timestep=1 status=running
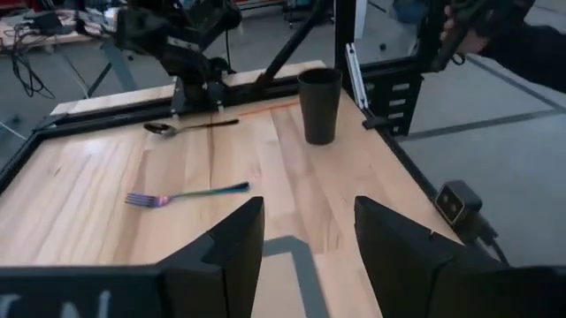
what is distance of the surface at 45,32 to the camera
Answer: 153.7 cm
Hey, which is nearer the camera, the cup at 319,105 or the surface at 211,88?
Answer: the cup at 319,105
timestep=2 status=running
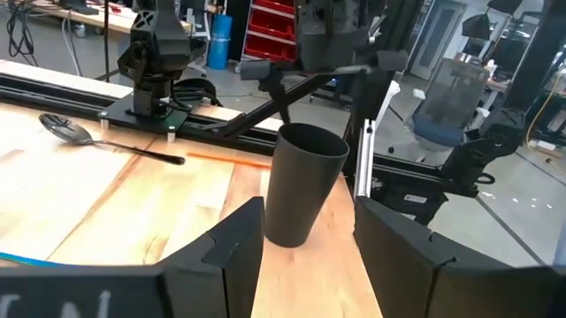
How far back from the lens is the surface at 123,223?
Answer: 30.4 cm
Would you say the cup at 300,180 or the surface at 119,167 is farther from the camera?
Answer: the surface at 119,167
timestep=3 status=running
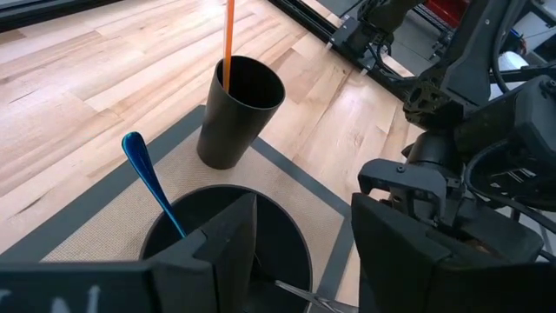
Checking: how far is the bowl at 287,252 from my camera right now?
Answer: 28.0 cm
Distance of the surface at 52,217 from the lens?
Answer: 26.1 cm
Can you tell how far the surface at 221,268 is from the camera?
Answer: 6.4 cm
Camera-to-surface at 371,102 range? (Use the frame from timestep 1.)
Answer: 75.1 cm
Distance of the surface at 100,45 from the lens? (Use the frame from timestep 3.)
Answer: 39.3 cm
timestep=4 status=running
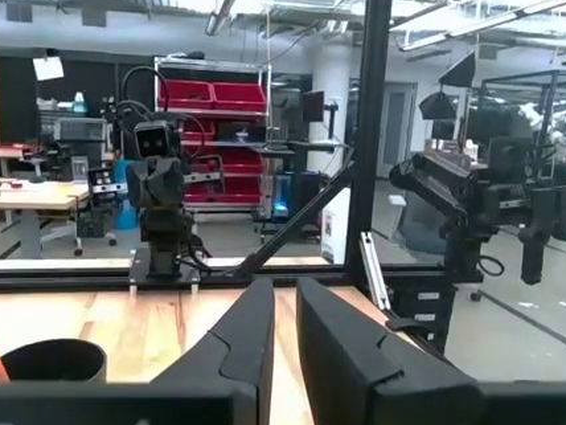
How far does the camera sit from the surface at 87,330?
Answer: 58.1 cm
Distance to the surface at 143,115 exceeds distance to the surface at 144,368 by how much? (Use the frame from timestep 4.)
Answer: 12.5 cm
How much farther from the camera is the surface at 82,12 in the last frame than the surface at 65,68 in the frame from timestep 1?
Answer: 139.9 cm
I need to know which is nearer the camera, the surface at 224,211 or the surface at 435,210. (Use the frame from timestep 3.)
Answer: the surface at 224,211
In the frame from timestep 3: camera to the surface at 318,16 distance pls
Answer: 71.3 cm
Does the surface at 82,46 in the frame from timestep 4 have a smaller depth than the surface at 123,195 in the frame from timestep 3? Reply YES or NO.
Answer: NO
